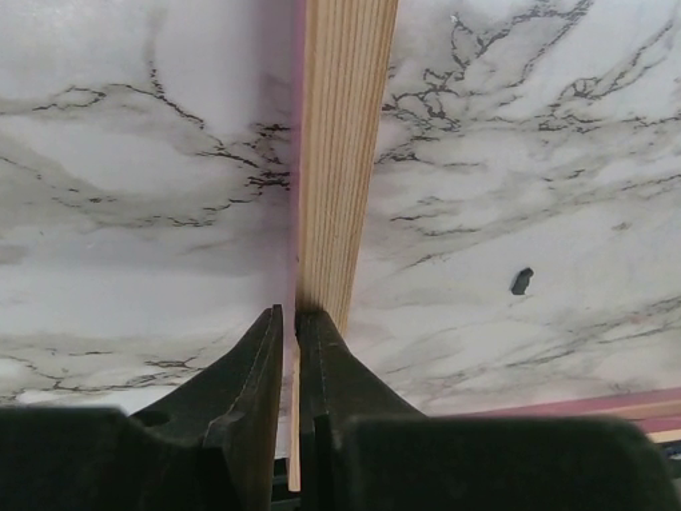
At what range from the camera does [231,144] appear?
4.93 inches

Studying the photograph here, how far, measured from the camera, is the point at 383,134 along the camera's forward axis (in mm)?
131

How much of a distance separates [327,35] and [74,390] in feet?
0.532

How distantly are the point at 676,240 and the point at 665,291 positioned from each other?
0.107 ft

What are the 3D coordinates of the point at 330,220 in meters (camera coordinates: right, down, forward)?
(-0.003, -0.009, 0.136)

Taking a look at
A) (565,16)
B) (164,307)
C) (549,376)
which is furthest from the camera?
(549,376)

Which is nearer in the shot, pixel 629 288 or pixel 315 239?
pixel 315 239

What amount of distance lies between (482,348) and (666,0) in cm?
13.9

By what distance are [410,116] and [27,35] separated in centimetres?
8.4

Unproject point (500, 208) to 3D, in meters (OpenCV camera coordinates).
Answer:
(0.047, -0.014, 0.158)

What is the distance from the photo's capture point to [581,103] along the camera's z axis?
0.442ft

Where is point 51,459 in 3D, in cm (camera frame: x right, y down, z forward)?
(-1.7, 1.2, 3.1)

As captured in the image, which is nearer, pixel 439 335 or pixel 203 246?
pixel 203 246

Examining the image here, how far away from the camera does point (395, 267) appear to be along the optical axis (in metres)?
0.170

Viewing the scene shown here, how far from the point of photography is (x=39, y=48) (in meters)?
0.101

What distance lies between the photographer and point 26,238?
135 millimetres

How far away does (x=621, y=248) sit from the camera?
7.22 inches

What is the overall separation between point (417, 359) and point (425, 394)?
33 millimetres

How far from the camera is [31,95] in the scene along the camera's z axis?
10.7 centimetres

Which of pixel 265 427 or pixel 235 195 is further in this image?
pixel 235 195

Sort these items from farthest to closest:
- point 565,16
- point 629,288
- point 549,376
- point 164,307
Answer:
point 549,376, point 629,288, point 164,307, point 565,16

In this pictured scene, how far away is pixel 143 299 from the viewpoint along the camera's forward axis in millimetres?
161

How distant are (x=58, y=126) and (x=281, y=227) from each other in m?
0.061
